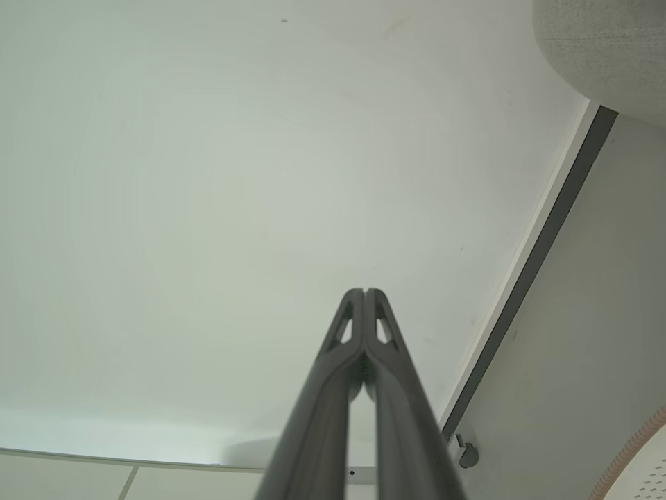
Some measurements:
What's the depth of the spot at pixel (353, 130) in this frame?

Roughly 60.7 centimetres.

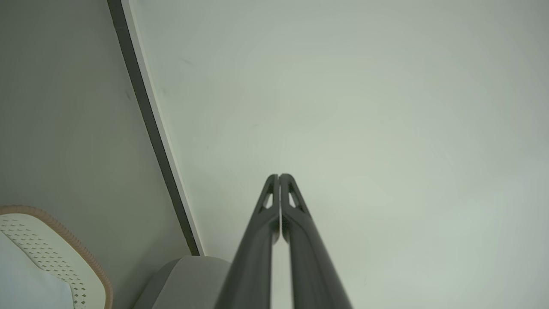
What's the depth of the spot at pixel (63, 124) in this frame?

Roughly 44.4 centimetres.

